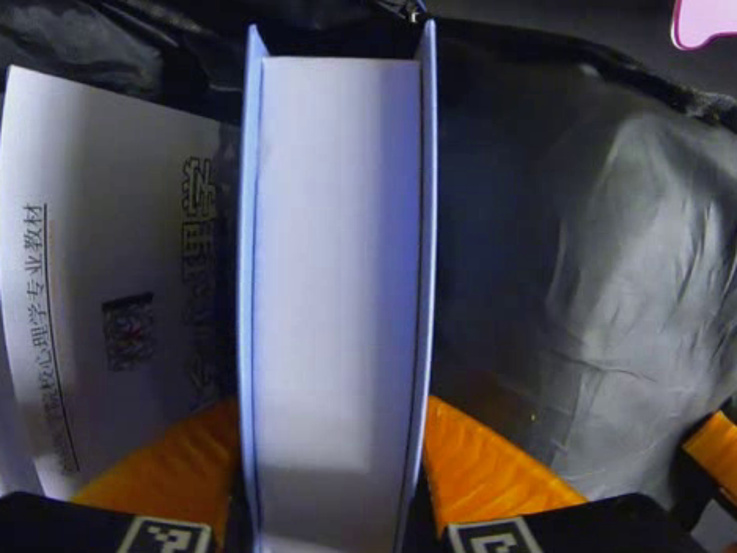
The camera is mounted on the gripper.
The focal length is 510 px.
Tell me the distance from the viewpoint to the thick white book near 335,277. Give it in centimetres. 10.8 centimetres
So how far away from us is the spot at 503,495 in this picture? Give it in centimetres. 9.6 centimetres
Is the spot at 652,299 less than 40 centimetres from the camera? Yes
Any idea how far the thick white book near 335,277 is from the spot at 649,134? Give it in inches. 6.2 inches
